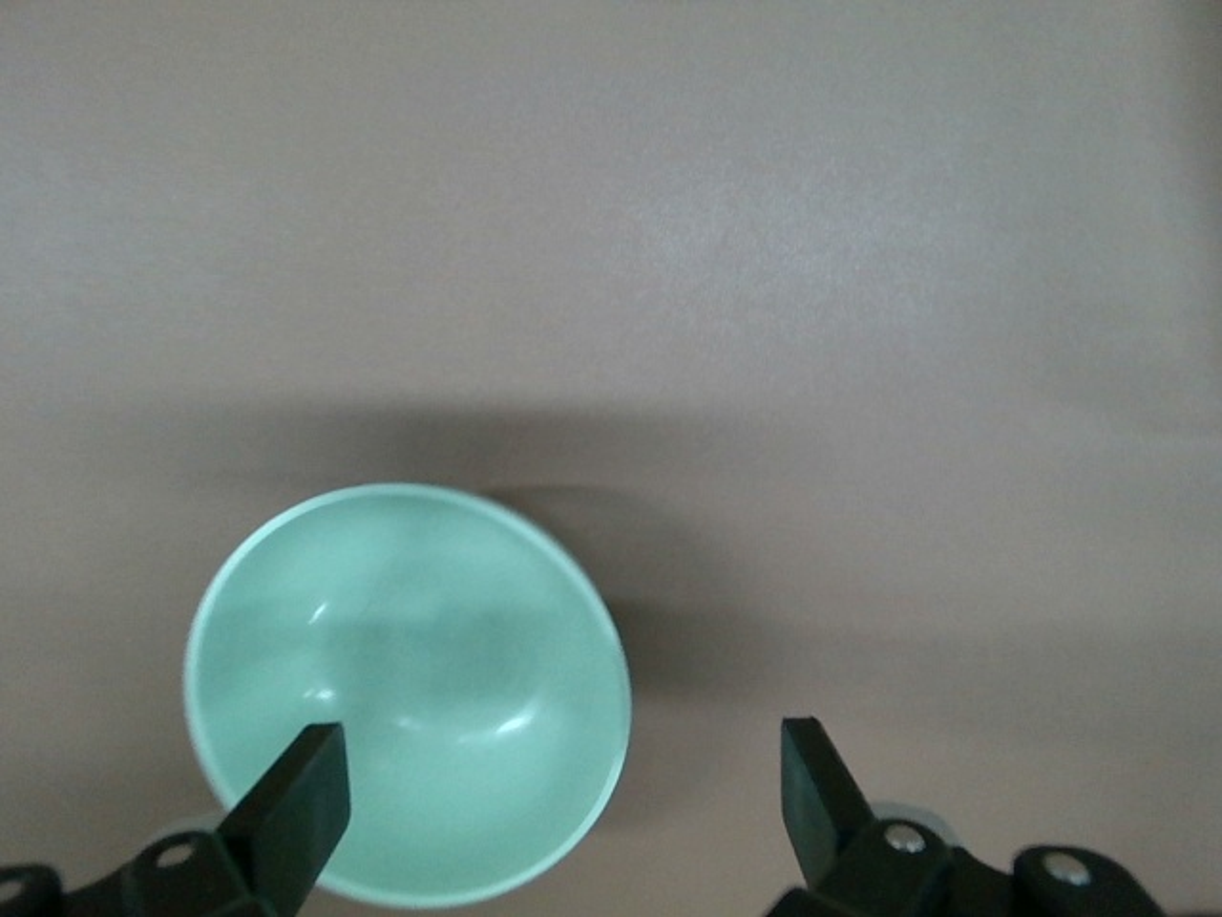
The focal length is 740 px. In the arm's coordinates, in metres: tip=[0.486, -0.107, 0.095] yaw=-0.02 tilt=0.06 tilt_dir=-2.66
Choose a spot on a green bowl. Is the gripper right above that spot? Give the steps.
Green bowl: pixel (409, 612)
Spot straight below the gripper: (593, 610)
Offset right in the picture ≈ -0.067 m
Offset up in the picture ≈ -0.008 m
Picture right, in the arm's axes = (cos(yaw), sin(yaw)) = (cos(-0.02), sin(-0.02)) = (1.000, -0.020)
Picture up, in the arm's axes = (-sin(yaw), cos(yaw)) = (0.020, 1.000)
Move = offset right × picture right + offset up × picture up = -0.067 × (1.000, -0.020) + (-0.008) × (0.020, 1.000) = (-0.067, -0.007) m
Target = tip + move = (0.486, -0.107) + (-0.067, -0.007) = (0.419, -0.114) m
Distance to move = √((-0.067)² + (-0.007)²) = 0.067 m
Lined up (within 0.02 m)? 0.067 ≥ 0.02, so no
